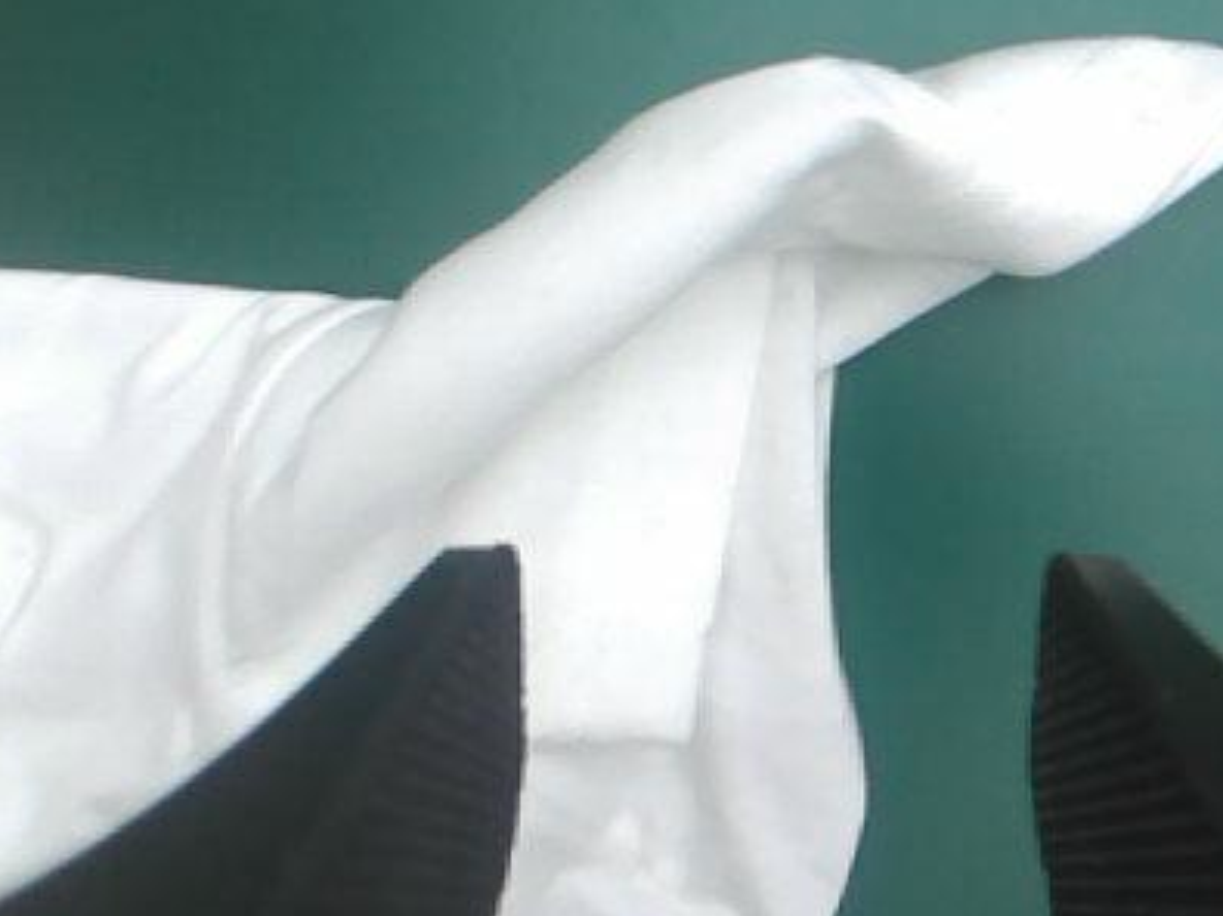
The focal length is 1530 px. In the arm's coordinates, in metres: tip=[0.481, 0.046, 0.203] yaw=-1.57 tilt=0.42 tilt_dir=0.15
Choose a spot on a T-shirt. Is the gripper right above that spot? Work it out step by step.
T-shirt: at (1014, 159)
Going straight down, the gripper lands at: (812, 505)
Gap right in the image: about 0.028 m
Gap up in the image: about 0.053 m
Image right, in the arm's axes = (cos(yaw), sin(yaw)) = (cos(-1.57), sin(-1.57)) = (0.001, -1.000)
Image up, in the arm's axes = (-sin(yaw), cos(yaw)) = (1.000, 0.001)
Move = gap right * image right + gap up * image up = 0.028 * (0.001, -1.000) + 0.053 * (1.000, 0.001) = (0.053, -0.028) m
Goal = tip + move = (0.481, 0.046) + (0.053, -0.028) = (0.534, 0.018) m
Distance to move = sqrt(0.053^2 + (-0.028)^2) = 0.060 m
Lined up (within 0.02 m)? 0.060 >= 0.02, so no
